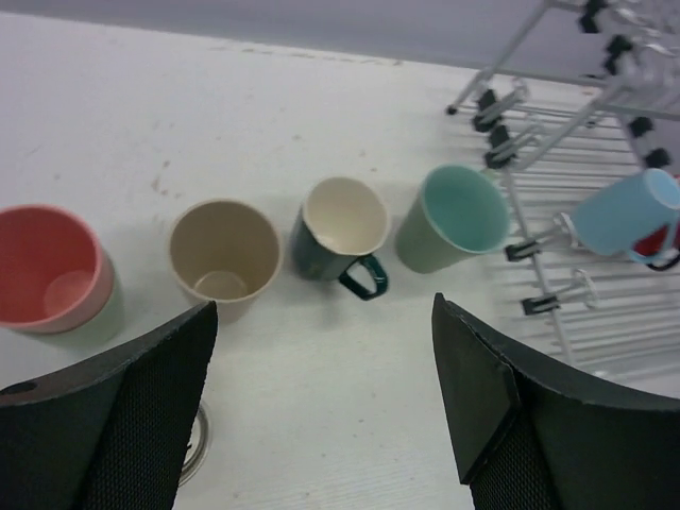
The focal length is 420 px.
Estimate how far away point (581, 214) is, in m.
0.552
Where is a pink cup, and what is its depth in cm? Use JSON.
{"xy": [48, 266], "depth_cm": 31.7}
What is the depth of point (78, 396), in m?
0.072
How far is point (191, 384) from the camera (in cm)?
12.2
